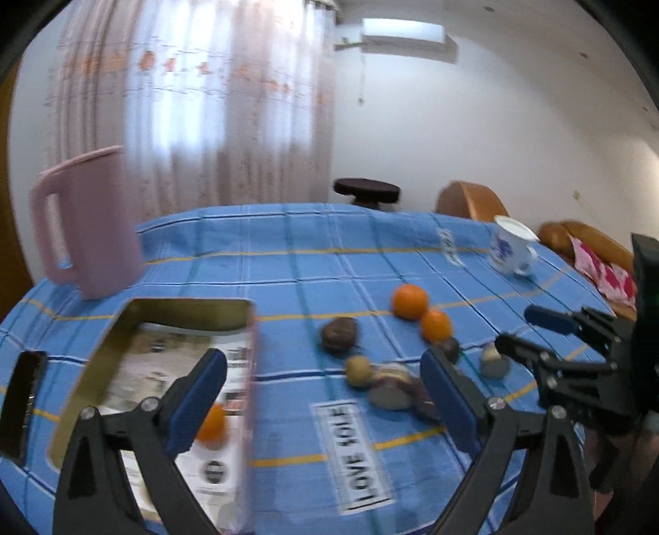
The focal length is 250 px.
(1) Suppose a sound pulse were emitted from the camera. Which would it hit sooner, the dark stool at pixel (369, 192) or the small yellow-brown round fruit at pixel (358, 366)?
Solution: the small yellow-brown round fruit
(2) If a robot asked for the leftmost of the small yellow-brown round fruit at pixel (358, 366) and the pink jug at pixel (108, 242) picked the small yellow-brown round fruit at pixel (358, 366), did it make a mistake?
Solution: yes
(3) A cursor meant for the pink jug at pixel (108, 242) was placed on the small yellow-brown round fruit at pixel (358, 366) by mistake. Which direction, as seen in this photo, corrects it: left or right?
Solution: left
